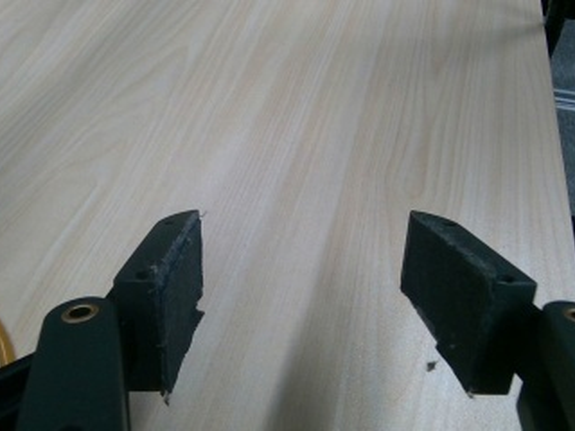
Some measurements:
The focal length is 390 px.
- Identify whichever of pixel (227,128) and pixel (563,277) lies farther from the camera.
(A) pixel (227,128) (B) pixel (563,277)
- (A)
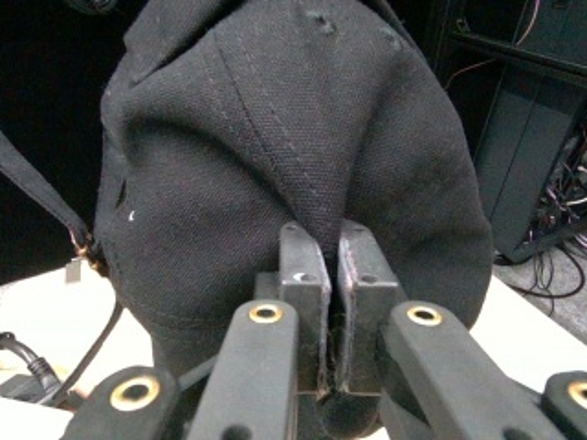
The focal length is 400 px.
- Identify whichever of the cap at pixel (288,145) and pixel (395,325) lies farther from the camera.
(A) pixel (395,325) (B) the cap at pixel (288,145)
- (B)
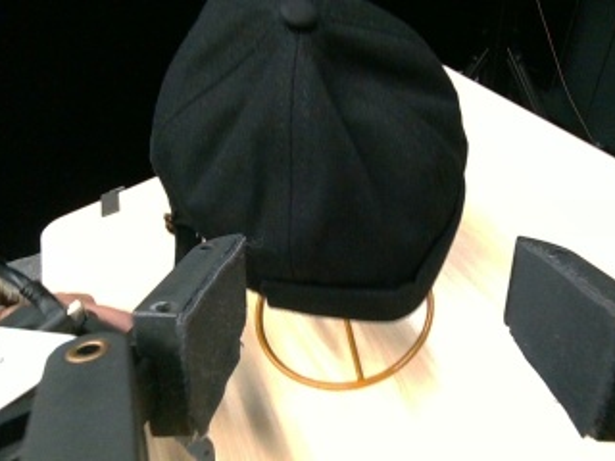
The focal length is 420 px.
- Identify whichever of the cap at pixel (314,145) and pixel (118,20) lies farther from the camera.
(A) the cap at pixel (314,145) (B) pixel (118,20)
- (B)
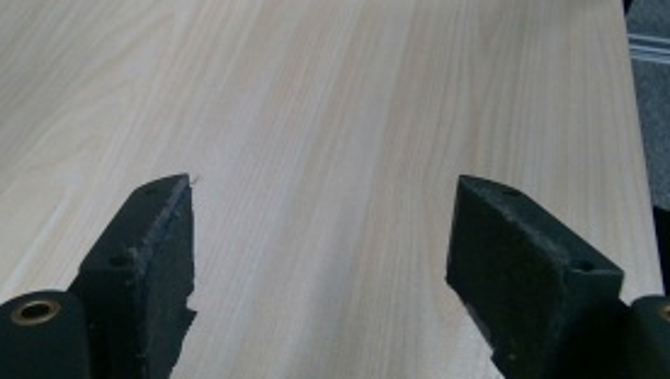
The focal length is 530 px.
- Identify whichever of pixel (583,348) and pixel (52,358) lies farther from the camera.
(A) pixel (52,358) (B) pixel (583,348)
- (B)
